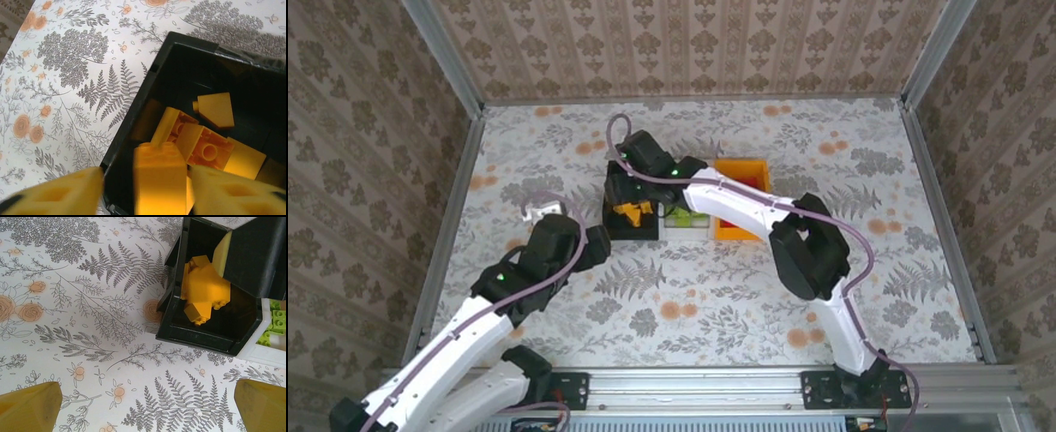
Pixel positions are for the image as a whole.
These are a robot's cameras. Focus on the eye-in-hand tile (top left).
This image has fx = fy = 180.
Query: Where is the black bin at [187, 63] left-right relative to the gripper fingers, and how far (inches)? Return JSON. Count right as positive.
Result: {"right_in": 1.5}
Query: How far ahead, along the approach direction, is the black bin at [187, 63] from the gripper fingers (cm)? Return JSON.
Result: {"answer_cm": 8.5}
